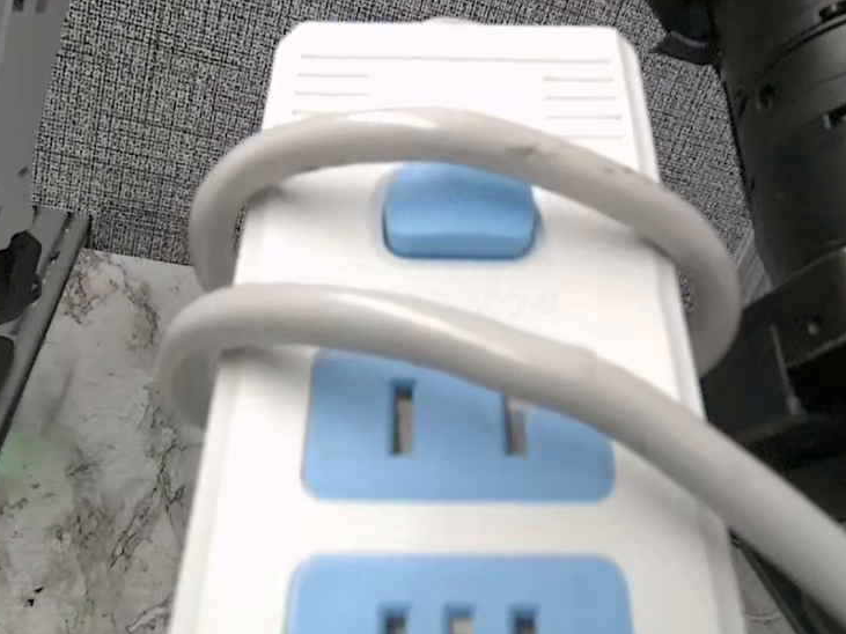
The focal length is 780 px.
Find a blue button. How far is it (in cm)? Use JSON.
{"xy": [458, 215], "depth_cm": 9.9}
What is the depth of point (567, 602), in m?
0.077
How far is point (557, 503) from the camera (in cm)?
8.3
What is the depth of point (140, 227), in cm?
79.1
